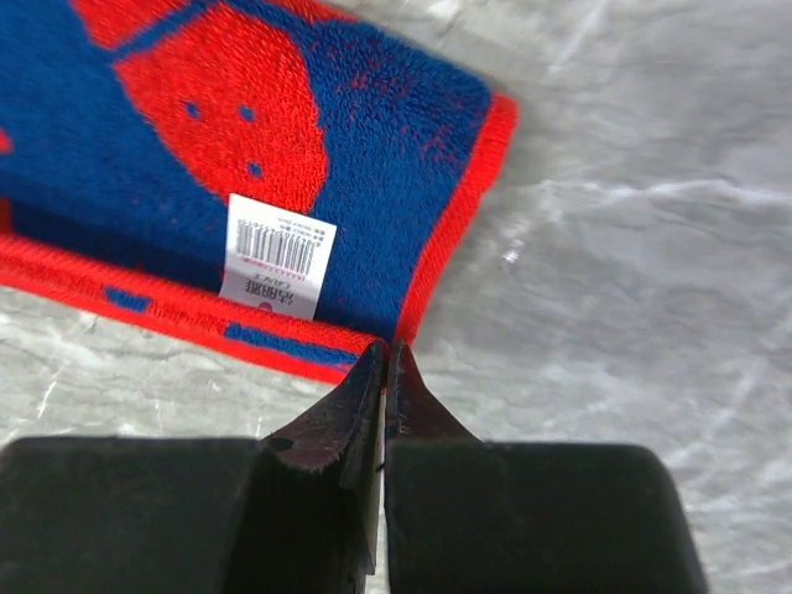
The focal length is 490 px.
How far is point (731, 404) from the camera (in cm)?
17.4
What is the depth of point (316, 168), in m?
0.13
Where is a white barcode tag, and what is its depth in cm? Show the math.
Position in the image: (279, 248)
Edges: (226, 245), (324, 271)
Size in the image = sqrt((324 - 226)^2 + (271 - 245)^2) = 101 px
Physical size: about 3.1 cm
Distance = focal length * physical size / size in the image = 490 * 3.1 / 101 = 15.0 cm
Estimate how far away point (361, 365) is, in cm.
12.2
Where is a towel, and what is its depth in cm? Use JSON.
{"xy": [150, 111], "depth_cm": 12.7}
